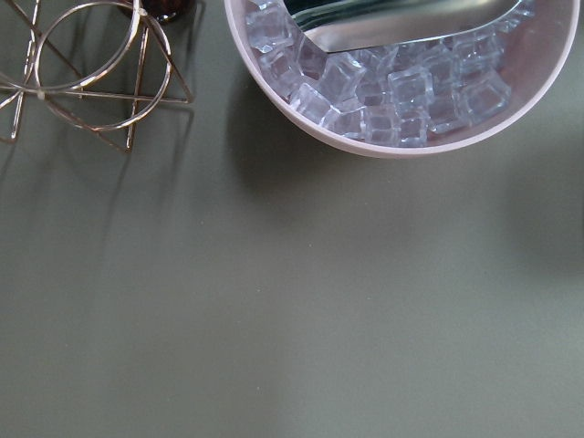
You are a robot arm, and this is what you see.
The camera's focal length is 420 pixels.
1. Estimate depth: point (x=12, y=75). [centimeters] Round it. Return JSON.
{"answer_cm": 33}
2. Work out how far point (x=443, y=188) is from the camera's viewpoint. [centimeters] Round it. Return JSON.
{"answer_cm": 32}
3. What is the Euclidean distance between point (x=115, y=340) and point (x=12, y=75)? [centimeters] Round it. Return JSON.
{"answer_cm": 22}
